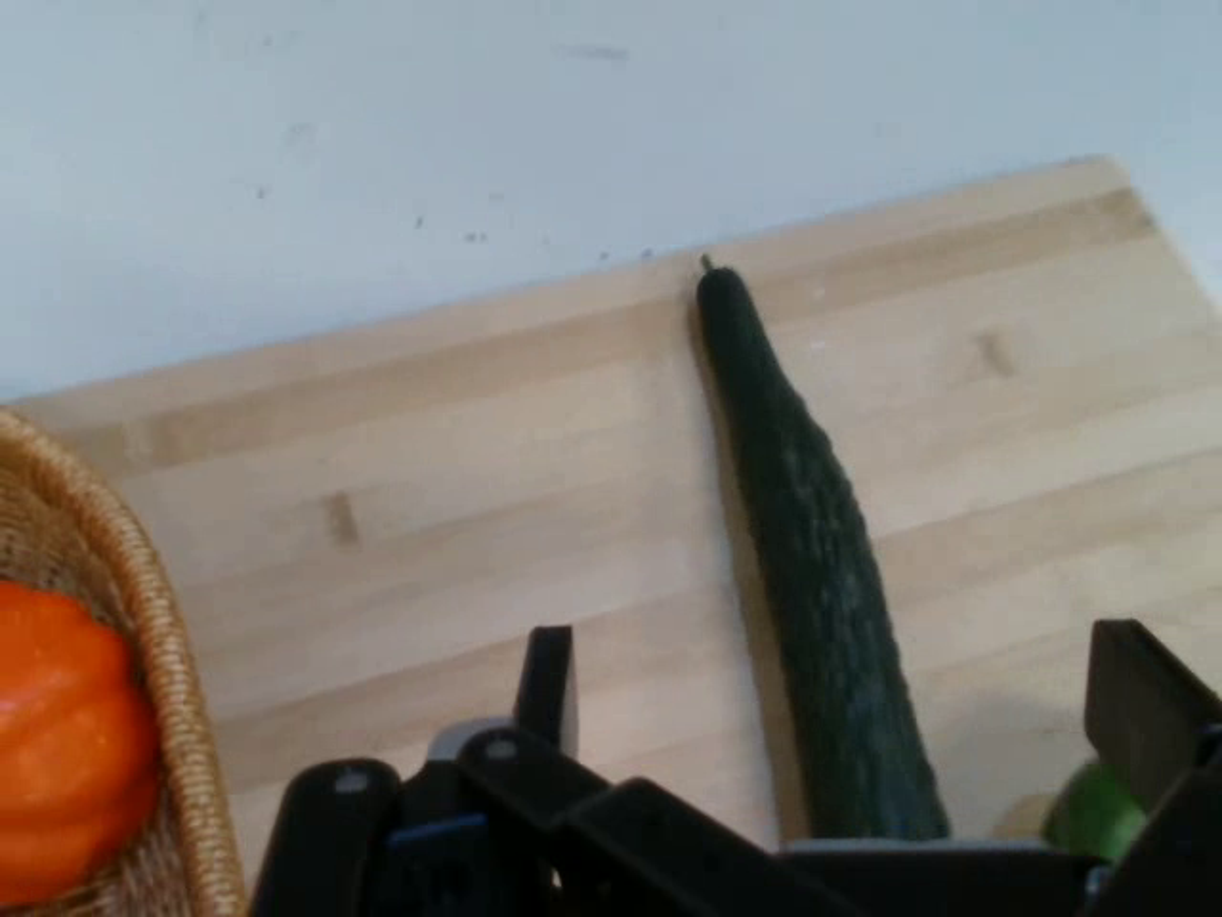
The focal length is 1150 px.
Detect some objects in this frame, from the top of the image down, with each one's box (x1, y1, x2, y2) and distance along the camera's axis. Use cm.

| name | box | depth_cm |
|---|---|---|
| wooden cutting board | [21, 160, 1222, 871] | 39.6 |
| dark green cucumber | [697, 262, 949, 839] | 32.0 |
| wicker basket | [0, 409, 246, 915] | 33.9 |
| orange pumpkin | [0, 583, 158, 906] | 28.7 |
| green vegetable | [1043, 762, 1148, 860] | 30.3 |

